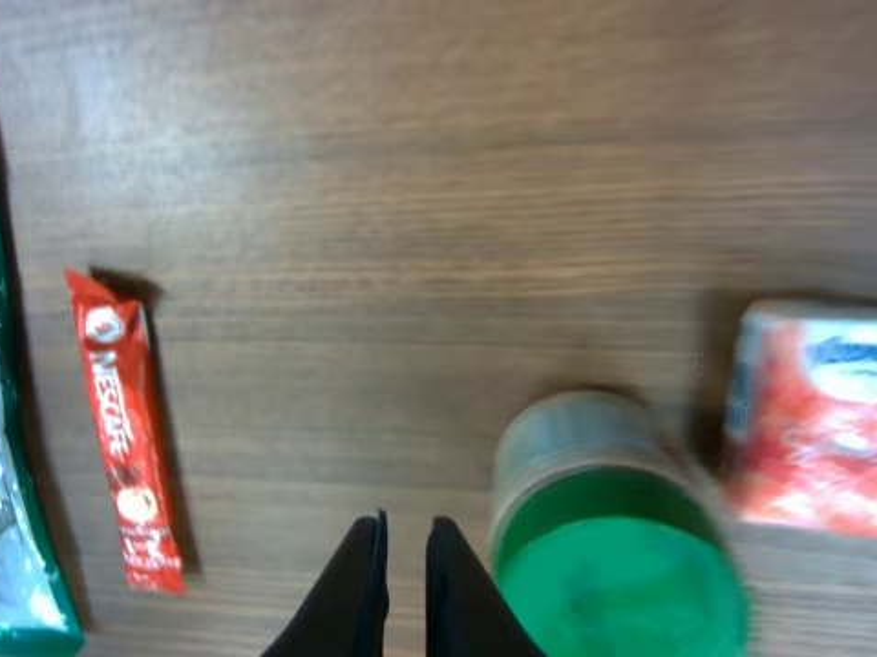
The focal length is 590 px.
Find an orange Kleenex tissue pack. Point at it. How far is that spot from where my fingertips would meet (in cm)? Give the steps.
Where the fingertips would meet: pixel (403, 544), depth ≈ 9.5 cm
Orange Kleenex tissue pack: pixel (852, 373), depth ≈ 17.8 cm
Forward = object depth − fingertip depth = 17.8 − 9.5 = 8.3 cm
Right of the fingertips ≈ 13.6 cm
Down from the fingertips ≈ -2.1 cm
Distance = √(forward² + right² + down²) = √(8.3² + 13.6² + (-2.1)²) = 16.1 cm
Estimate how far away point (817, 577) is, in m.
0.23
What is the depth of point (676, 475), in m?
0.16
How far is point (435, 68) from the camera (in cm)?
19.8
